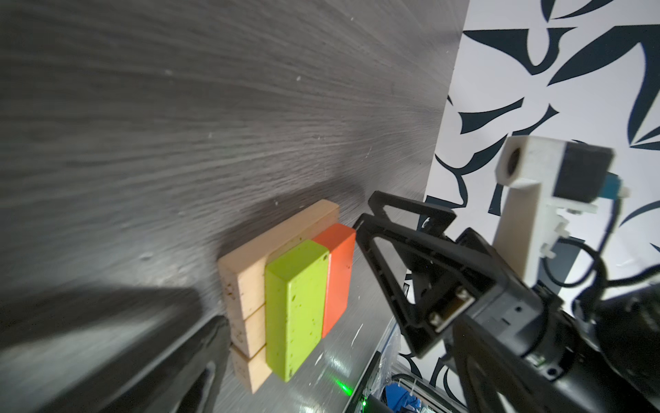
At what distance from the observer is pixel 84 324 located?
6.4cm

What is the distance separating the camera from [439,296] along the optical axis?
4.87 inches

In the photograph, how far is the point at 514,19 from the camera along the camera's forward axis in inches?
16.50

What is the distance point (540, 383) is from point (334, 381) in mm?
285

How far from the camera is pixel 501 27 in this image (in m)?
0.430

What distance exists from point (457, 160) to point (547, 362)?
1.433 ft

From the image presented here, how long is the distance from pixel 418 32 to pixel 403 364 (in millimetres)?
814

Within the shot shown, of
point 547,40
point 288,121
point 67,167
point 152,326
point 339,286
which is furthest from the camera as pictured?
point 547,40

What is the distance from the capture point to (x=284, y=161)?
11.4 cm

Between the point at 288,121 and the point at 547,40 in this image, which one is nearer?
the point at 288,121

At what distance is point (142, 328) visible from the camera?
7.7 centimetres

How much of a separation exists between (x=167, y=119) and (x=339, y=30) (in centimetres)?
9.8

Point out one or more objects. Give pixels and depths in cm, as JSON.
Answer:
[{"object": "orange plank", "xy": [337, 275], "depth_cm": 13.4}, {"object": "lime green plank", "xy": [296, 307], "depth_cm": 10.5}]

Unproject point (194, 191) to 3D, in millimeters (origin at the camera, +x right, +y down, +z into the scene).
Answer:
(-50, -2, 80)

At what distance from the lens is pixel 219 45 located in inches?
2.97

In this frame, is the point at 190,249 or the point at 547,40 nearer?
the point at 190,249

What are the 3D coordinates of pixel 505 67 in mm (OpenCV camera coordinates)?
(319, -230, 441)

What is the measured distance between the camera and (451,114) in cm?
50.6
